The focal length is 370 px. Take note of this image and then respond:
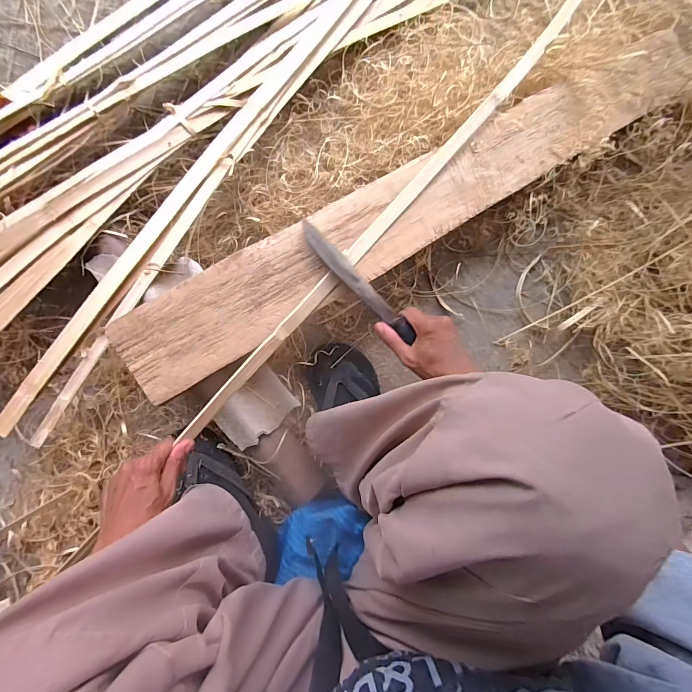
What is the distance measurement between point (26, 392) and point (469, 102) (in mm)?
805

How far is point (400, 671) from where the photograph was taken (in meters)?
0.265

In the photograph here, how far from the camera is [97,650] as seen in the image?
17.8 cm

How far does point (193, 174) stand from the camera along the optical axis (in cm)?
53.7

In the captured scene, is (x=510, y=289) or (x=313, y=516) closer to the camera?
(x=313, y=516)

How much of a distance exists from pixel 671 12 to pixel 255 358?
967 mm

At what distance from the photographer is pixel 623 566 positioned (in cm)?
16.0

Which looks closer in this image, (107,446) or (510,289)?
(107,446)

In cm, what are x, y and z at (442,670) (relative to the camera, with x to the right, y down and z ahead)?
(6.4, 22.2, 26.1)

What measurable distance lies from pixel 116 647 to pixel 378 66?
2.607 ft

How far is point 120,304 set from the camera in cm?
50.4

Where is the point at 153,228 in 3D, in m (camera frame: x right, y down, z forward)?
(-0.286, -0.174, 0.519)

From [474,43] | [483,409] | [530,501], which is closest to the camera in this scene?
[530,501]

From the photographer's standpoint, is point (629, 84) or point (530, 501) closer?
point (530, 501)

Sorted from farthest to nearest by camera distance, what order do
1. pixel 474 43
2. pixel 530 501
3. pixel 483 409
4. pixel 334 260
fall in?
pixel 474 43
pixel 334 260
pixel 483 409
pixel 530 501

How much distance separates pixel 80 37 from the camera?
0.577 metres

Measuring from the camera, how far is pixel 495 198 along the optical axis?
0.607 metres

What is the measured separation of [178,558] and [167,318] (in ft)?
0.914

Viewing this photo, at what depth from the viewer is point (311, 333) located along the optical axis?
618 millimetres

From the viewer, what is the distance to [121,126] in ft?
1.882

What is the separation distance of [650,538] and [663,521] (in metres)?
0.012

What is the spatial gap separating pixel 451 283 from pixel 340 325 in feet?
0.699

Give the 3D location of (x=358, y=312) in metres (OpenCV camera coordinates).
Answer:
(0.017, -0.060, 0.644)
